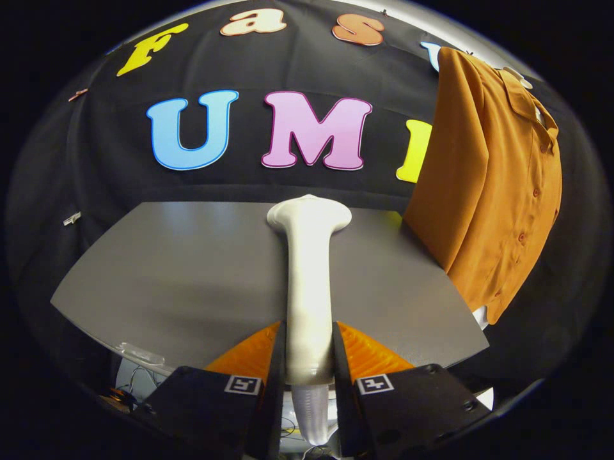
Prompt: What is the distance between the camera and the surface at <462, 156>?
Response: About 18.5 centimetres

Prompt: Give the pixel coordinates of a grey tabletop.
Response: <183, 275>

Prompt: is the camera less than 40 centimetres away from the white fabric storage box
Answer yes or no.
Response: I can't spot any white fabric storage box.

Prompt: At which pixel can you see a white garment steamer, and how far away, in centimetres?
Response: <308, 275>, 17.0 centimetres

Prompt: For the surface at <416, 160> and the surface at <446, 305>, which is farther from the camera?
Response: The surface at <416, 160>

